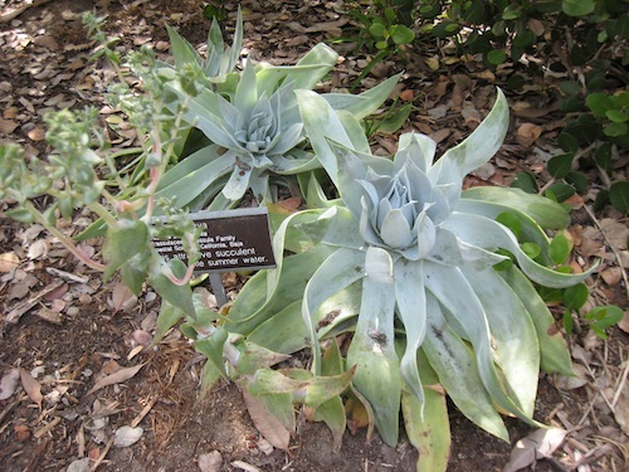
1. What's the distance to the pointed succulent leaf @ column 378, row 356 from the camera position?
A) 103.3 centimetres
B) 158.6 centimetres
A) 103.3 centimetres
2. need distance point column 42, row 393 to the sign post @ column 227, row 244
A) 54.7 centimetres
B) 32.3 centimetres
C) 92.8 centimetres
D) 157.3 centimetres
B) 32.3 centimetres
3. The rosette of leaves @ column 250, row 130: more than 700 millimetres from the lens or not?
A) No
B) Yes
B) Yes
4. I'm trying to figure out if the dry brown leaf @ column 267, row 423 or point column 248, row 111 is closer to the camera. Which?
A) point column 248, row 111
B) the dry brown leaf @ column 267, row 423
B) the dry brown leaf @ column 267, row 423
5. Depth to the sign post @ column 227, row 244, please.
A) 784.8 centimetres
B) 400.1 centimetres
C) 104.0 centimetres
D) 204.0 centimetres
C) 104.0 centimetres
